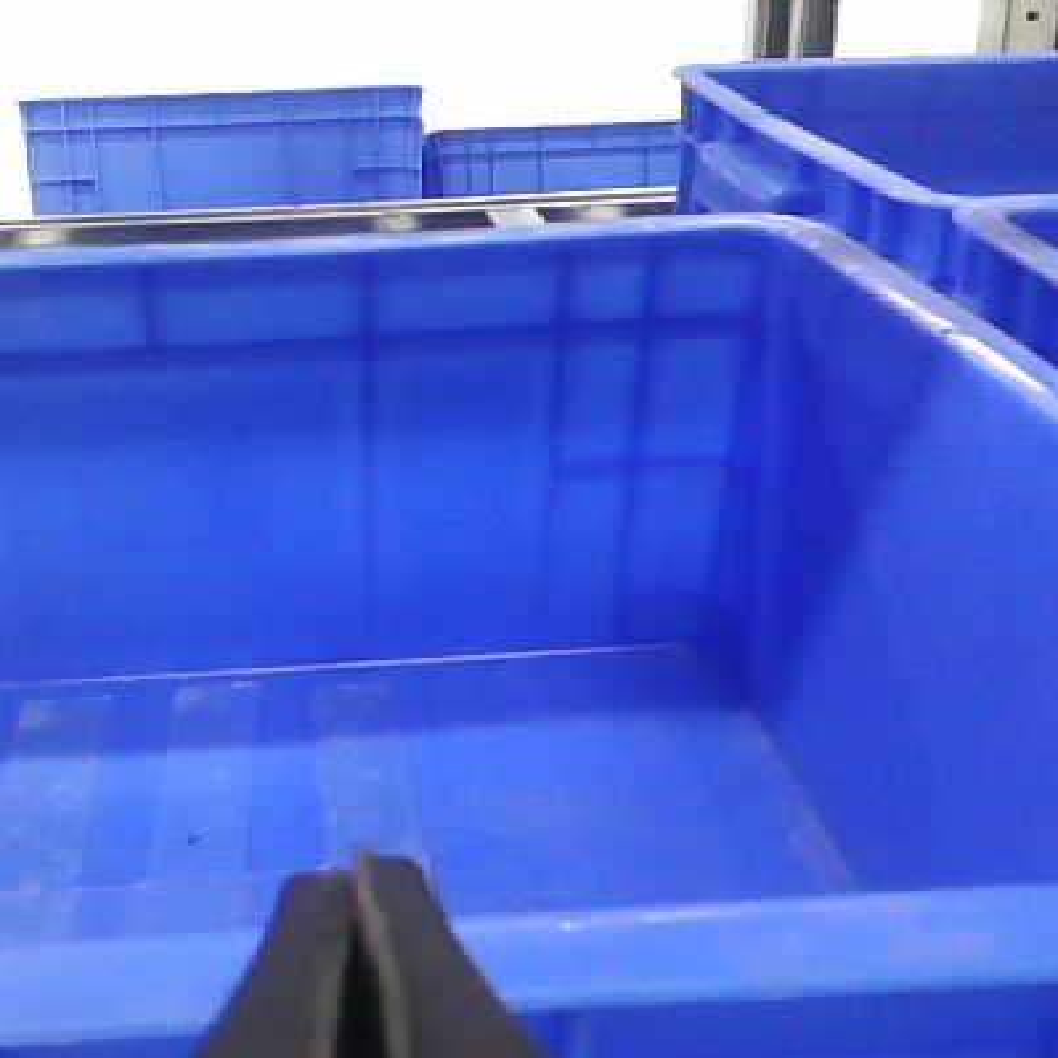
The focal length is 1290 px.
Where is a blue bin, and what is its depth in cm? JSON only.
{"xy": [311, 144], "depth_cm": 109.3}
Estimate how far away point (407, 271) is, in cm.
39.9
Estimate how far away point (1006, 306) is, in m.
0.37
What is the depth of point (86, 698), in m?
0.46
